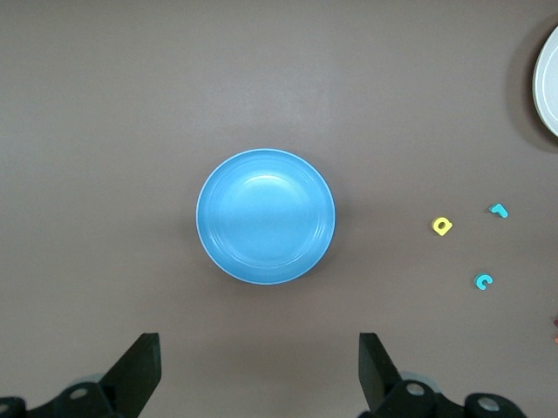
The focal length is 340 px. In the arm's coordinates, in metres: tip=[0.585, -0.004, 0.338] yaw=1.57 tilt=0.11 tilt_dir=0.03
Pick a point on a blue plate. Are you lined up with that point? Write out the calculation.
Blue plate: at (266, 217)
Going straight down, the gripper lands at: (273, 209)
Offset right in the picture ≈ -0.011 m
Offset up in the picture ≈ -0.011 m
Picture right, in the arm's axes = (cos(yaw), sin(yaw)) = (cos(1.57), sin(1.57)) = (0.001, 1.000)
Picture up, in the arm's axes = (-sin(yaw), cos(yaw)) = (-1.000, 0.001)
Move = offset right × picture right + offset up × picture up = -0.011 × (0.001, 1.000) + (-0.011) × (-1.000, 0.001) = (0.011, -0.011) m
Goal = tip + move = (0.585, -0.004) + (0.011, -0.011) = (0.596, -0.015) m
Distance to move = √(0.011² + (-0.011)²) = 0.016 m
Lined up (within 0.02 m)? 0.016 < 0.02, so yes
